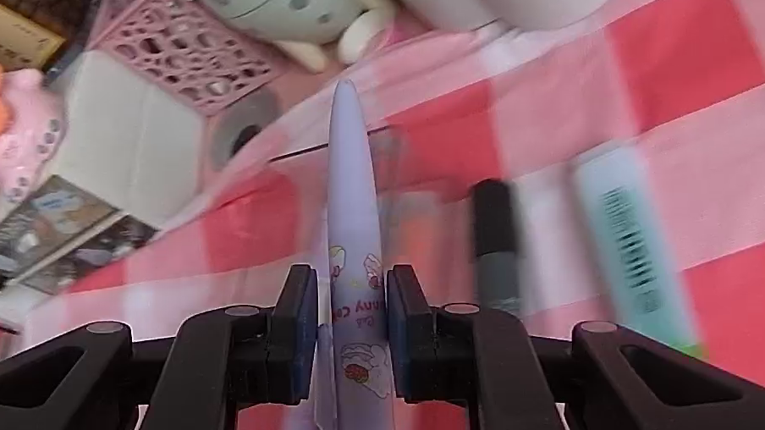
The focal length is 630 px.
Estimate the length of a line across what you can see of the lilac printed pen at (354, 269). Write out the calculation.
Physical size ≈ 1.2 cm
Edges: (330, 270), (383, 268)
Apparent size = √((383 − 330)² + (270 − 268)²) = 53 px
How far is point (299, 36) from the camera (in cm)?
33.2
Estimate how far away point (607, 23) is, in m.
0.24
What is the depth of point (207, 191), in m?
0.34
